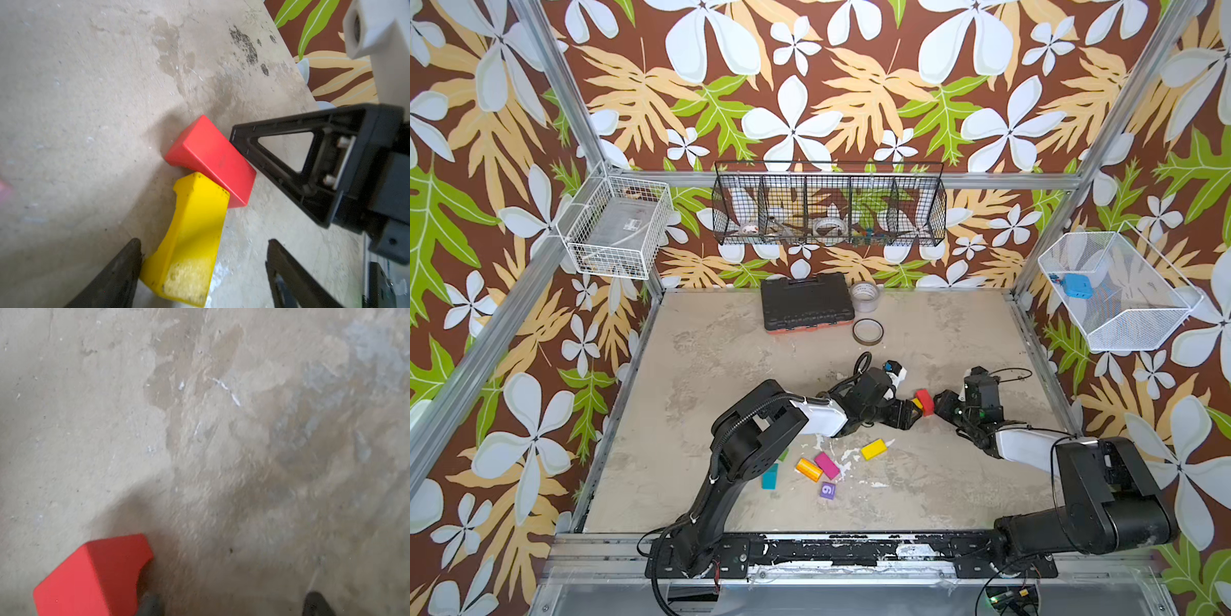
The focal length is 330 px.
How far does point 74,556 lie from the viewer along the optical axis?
0.114 m

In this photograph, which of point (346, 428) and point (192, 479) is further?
point (192, 479)

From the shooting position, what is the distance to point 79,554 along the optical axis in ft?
0.369

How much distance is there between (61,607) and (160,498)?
0.046 metres

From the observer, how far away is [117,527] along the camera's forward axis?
5.72 inches

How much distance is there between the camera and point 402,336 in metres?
0.095

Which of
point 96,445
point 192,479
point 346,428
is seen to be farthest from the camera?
point 96,445

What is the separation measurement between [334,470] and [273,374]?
38 mm

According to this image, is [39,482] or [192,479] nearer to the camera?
[192,479]

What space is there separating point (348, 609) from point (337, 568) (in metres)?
0.011

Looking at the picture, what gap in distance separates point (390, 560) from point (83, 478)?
12.7cm

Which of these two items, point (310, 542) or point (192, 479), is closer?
point (310, 542)

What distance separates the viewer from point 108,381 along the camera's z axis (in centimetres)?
15.6

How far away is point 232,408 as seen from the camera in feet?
0.402

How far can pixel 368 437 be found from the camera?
9.8 centimetres

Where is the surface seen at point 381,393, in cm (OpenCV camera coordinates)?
(5.5, -2.0, 9.7)

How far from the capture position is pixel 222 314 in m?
0.128

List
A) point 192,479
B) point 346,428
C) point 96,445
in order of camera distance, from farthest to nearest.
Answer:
point 96,445 > point 192,479 > point 346,428

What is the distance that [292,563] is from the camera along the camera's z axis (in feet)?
0.354

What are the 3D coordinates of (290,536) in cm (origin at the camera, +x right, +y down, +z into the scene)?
(2.8, 2.2, 10.9)

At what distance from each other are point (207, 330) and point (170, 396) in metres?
0.030

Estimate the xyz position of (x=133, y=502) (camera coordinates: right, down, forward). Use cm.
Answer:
(-2.9, 1.5, 14.3)

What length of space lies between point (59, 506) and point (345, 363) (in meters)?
0.138
